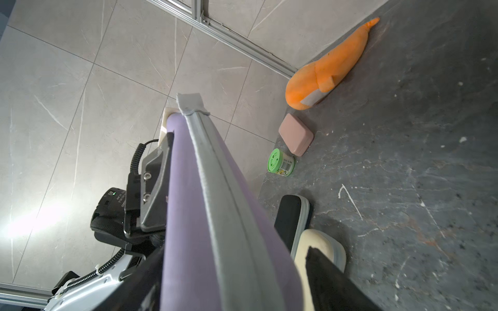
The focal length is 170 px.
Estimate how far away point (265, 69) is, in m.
0.729
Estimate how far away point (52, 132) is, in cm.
57.5
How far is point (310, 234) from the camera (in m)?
0.292
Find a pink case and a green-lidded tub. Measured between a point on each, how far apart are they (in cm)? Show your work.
Pink case: pixel (296, 134), depth ≈ 48.0 cm
Green-lidded tub: pixel (280, 163), depth ≈ 47.7 cm
Difference in the image plane ≈ 8.6 cm
Depth difference = 48.0 − 47.7 = 0.3 cm
Total distance = √(difference in the image plane² + depth difference²) = √(8.6² + 0.3²) = 8.6 cm
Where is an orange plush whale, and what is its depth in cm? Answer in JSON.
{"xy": [323, 75], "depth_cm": 39.2}
